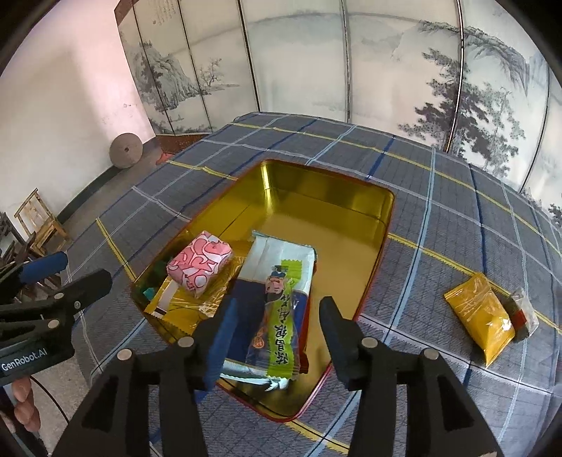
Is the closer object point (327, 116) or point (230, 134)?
point (230, 134)

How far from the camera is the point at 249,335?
123 millimetres

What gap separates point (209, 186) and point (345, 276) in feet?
0.83

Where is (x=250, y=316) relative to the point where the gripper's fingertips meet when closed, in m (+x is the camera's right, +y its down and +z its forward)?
(-0.018, 0.010, 0.004)

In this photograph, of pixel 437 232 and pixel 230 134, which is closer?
pixel 437 232

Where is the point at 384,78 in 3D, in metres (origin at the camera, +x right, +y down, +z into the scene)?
(0.441, -0.678, 0.613)

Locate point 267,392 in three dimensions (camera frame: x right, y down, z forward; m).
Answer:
(-0.007, 0.118, 0.141)

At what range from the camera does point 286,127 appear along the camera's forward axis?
474 mm

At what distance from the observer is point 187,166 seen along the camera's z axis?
1.328ft

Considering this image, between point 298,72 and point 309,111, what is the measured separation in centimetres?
21.5

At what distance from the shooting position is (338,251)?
0.22m

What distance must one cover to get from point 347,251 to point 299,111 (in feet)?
3.28

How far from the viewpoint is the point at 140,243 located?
10.59 inches

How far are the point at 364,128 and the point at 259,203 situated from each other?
1.191 feet

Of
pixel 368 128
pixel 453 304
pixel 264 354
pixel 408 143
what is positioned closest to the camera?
pixel 264 354

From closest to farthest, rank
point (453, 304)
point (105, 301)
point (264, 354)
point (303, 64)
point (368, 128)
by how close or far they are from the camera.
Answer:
point (264, 354), point (453, 304), point (105, 301), point (368, 128), point (303, 64)

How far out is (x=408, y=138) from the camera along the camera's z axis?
74.0 centimetres

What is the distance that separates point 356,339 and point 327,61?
1.05 m

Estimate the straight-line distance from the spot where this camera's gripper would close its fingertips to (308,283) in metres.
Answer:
0.04

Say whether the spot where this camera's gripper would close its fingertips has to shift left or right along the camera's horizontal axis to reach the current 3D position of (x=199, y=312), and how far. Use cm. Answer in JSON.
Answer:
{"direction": "left", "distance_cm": 6.0}

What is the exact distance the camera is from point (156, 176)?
0.40 meters

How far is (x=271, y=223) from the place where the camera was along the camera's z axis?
26.0 cm

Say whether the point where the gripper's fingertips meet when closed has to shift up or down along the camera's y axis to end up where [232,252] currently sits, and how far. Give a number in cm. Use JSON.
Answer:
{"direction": "up", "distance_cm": 2.9}

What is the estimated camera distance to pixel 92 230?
0.32 m

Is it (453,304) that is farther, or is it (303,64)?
(303,64)

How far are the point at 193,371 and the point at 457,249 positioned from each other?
29.1 cm

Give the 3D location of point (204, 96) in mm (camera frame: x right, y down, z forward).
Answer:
(-480, -979, 1141)
